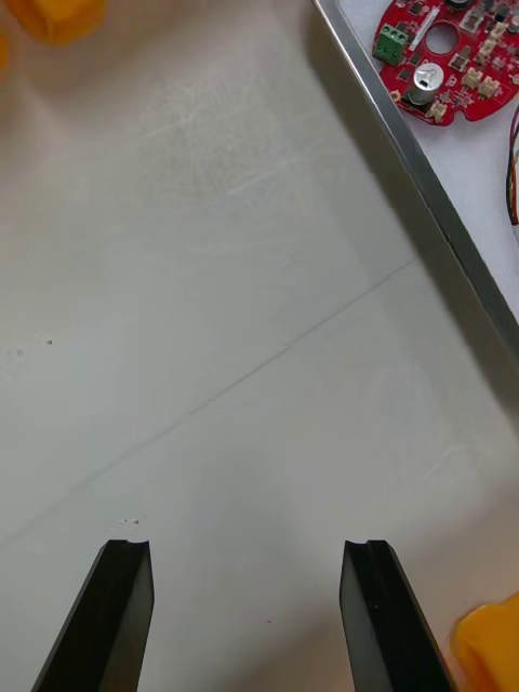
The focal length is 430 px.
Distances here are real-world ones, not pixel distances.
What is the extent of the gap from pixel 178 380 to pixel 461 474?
0.19m

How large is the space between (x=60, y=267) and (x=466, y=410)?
267 millimetres

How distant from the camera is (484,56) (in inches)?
9.23

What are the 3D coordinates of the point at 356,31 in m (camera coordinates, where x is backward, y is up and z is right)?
(-0.254, 0.189, 0.064)

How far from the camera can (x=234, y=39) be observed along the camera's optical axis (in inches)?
9.83

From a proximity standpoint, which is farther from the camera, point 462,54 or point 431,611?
point 431,611

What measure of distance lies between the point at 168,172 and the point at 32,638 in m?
0.30

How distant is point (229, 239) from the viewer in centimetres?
25.6

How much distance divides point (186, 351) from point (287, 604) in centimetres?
17.3

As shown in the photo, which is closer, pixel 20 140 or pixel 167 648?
pixel 20 140

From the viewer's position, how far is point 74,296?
9.91 inches

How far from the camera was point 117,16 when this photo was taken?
0.799 ft

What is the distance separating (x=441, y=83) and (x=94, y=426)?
0.902 ft

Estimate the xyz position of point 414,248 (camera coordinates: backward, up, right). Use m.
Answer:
(-0.265, 0.061, 0.102)

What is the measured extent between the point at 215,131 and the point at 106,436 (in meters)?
0.19

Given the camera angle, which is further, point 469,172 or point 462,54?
point 469,172

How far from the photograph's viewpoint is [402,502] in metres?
0.27

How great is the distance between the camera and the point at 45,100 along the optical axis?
243mm

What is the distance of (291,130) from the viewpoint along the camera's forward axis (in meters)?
0.26

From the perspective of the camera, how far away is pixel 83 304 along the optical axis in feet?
0.83

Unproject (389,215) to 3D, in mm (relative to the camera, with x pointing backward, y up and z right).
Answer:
(-262, 80, 86)
